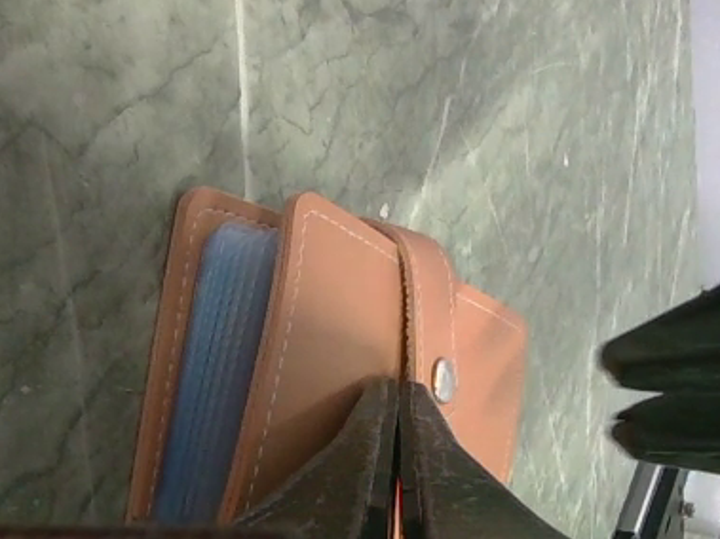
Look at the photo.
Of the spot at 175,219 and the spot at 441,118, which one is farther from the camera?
The spot at 441,118

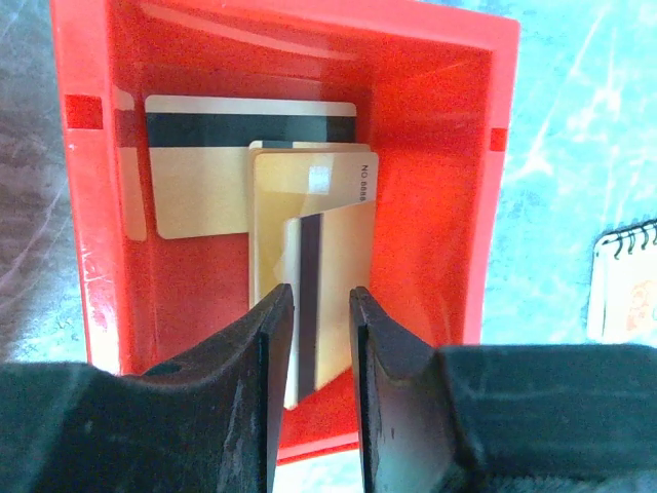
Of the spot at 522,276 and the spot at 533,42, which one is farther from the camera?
The spot at 522,276

